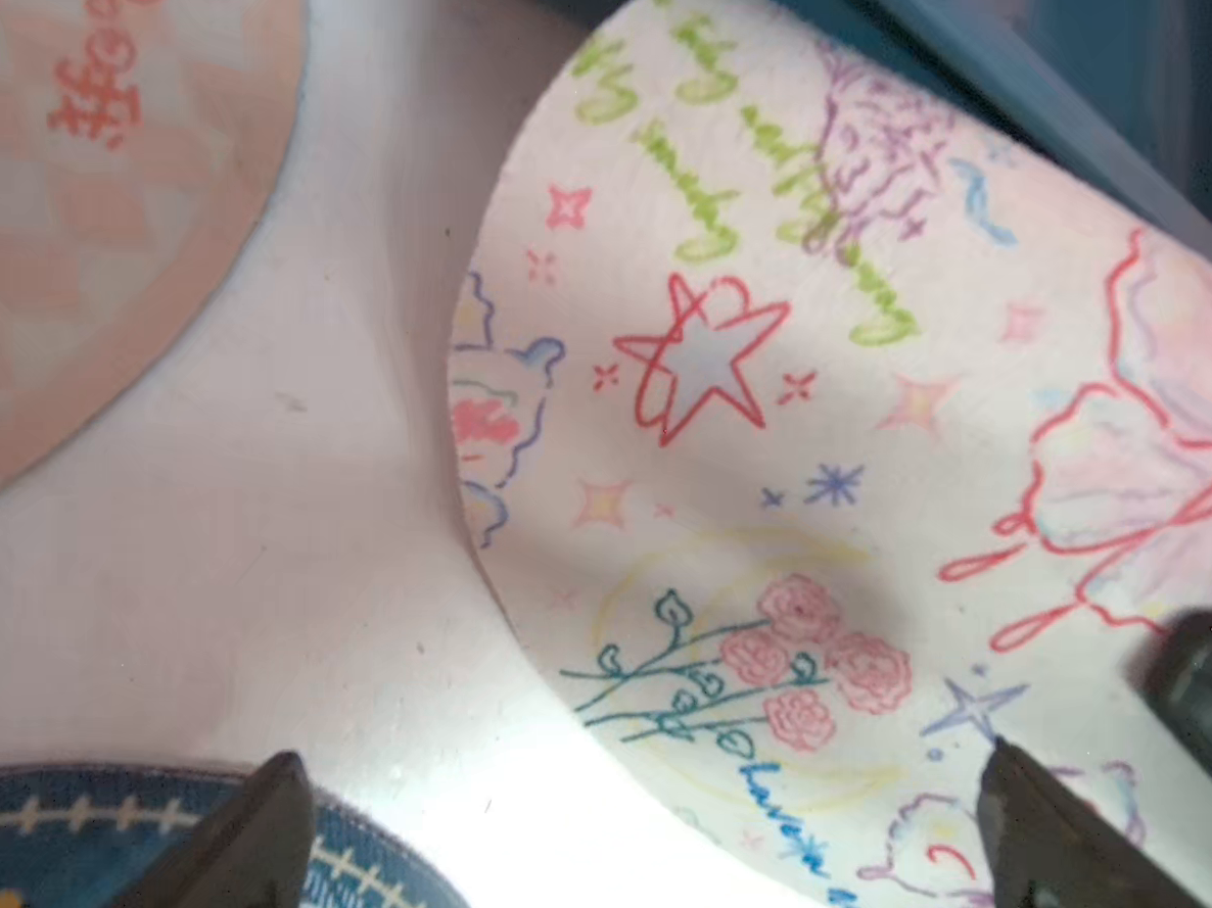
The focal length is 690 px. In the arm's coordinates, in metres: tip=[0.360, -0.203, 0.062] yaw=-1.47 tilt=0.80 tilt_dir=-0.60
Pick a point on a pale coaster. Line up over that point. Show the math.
Pale coaster: at (822, 394)
Spot straight below the gripper: (513, 708)
Gap right in the image ~ 0.023 m
Gap up in the image ~ 0.051 m
Image right, in the arm's axes = (cos(yaw), sin(yaw)) = (cos(-1.47), sin(-1.47)) = (0.101, -0.995)
Image up, in the arm's axes = (-sin(yaw), cos(yaw)) = (0.995, 0.101)
Move = gap right * image right + gap up * image up = 0.023 * (0.101, -0.995) + 0.051 * (0.995, 0.101) = (0.053, -0.018) m
Target = tip + move = (0.360, -0.203) + (0.053, -0.018) = (0.413, -0.221) m
Distance to move = sqrt(0.053**2 + (-0.018)**2) = 0.056 m
Lined up to begin with (within 0.02 m)? 0.056 >= 0.02, so no
